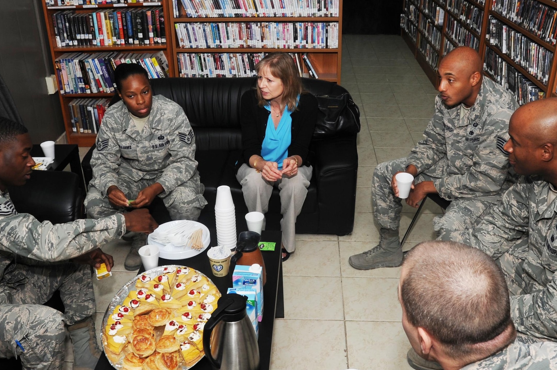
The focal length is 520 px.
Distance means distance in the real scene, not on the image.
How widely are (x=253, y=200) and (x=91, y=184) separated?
36.7 inches

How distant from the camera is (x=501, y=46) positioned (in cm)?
430

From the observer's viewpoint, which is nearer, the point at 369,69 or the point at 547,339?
the point at 547,339

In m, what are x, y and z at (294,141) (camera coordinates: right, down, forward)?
(0.09, -0.26, 3.03)

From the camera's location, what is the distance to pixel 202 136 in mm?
3561

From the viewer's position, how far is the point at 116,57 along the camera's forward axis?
14.2 ft

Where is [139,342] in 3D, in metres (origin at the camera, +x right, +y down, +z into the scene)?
(-0.46, 0.52, 1.70)

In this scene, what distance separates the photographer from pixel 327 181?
10.0ft

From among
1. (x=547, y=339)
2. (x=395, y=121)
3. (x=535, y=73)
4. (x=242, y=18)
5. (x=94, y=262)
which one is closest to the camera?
(x=547, y=339)

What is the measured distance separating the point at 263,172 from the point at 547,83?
2.03 meters

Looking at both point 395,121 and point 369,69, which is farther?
point 369,69

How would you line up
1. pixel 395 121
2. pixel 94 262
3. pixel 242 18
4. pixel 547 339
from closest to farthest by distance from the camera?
pixel 547 339 < pixel 94 262 < pixel 242 18 < pixel 395 121

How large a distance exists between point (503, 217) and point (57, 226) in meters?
1.88

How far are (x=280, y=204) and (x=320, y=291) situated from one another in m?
0.58

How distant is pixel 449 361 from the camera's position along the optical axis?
1.15m

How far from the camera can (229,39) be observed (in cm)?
438

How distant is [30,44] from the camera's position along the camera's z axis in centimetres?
408

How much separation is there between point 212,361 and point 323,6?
11.0ft

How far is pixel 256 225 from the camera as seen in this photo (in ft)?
7.74

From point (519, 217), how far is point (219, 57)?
298 centimetres

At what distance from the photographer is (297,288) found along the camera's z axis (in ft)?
9.32

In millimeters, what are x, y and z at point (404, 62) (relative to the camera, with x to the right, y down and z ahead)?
(1739, -1682, 7131)

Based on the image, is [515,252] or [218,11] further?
[218,11]
